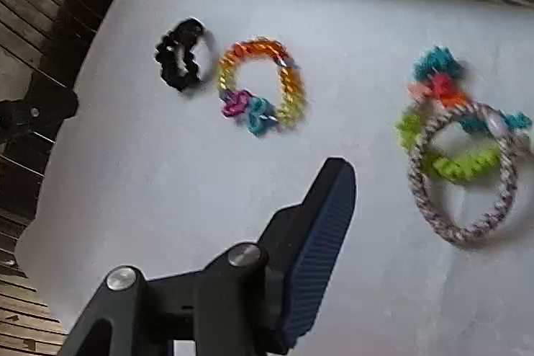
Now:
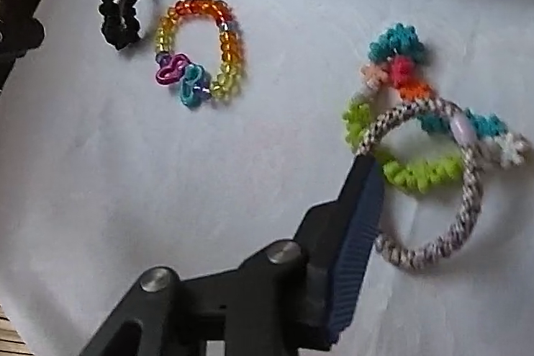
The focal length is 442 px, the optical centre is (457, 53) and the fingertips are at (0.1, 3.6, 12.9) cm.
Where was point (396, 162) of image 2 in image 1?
[445, 158]
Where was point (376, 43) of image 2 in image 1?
[417, 64]
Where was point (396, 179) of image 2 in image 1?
[446, 171]
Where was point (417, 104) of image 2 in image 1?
[458, 110]
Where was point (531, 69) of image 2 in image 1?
out of view
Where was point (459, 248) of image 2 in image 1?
[503, 220]
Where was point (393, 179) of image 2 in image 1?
[443, 172]
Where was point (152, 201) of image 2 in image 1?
[227, 219]
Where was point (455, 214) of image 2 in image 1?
[497, 193]
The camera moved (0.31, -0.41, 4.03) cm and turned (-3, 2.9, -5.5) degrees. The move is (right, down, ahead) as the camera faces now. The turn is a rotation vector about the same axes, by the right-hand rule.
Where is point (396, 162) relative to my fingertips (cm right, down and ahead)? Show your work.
In image 1: (445, 158)
Lens distortion: small
With the camera's turn undone = (445, 158) rotated by (3, -2.9, 5.5) degrees = (414, 131)
Shift in y = 131 - 162 = -31 px
Pixels from centre = 131 - 53 = 78 px
Depth = (focal length · move down - pixels from centre · move ahead) / shift = (442 · (-0.41) - 78 · 4.03) / (-31) = (-181.22 - 314.34) / (-31) = -495.56 / (-31) = 16.0 cm
Right of the camera = (x - centre x) · depth / focal length = (396 - 457) · 16.0 / 442 = -2.2 cm
Down from the camera = (y - centre y) · depth / focal length = (162 - 53) · 16.0 / 442 = 3.9 cm
Offset = (right, down, depth) - fingertips = (-2.2, 3.9, 16.0) - (0.1, 3.6, 12.9) = (-2.3, 0.3, 3.1) cm
Between the fingers? no
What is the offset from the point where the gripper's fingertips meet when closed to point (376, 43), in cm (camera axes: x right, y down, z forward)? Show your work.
In image 1: (417, 64)
Lens distortion: too large to triangulate
Estimated depth ≈ 18.5 cm
Right of the camera = (x - centre x) · depth / focal length = (376 - 457) · 18.5 / 442 = -3.4 cm
Down from the camera = (y - centre y) · depth / focal length = (43 - 53) · 18.5 / 442 = -0.4 cm
Offset = (right, down, depth) - fingertips = (-3.4, -0.4, 18.5) - (0.1, 3.6, 12.9) = (-3.5, -4.0, 5.6) cm
Between the fingers? no
